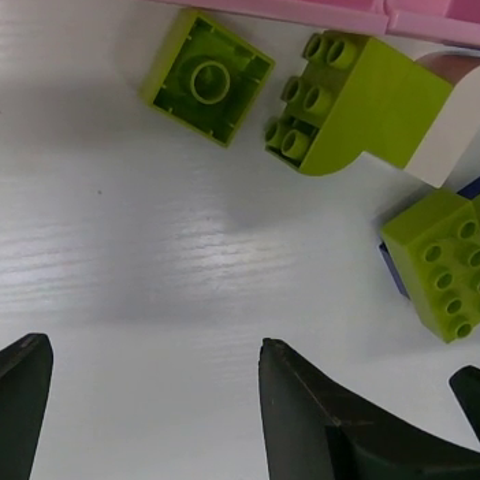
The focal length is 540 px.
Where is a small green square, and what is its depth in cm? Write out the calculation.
Pixel: (207, 77)
Edge pixels: (179, 122), (230, 33)
Apparent size = √((230 - 179)² + (122 - 33)²) = 103 px
Real size ≈ 3.1 cm
Distance = focal length × real size / apparent size = 540 × 3.1 / 103 = 16.3 cm
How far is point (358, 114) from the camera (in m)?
0.178
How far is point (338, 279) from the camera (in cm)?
24.7
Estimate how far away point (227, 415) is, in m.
0.272
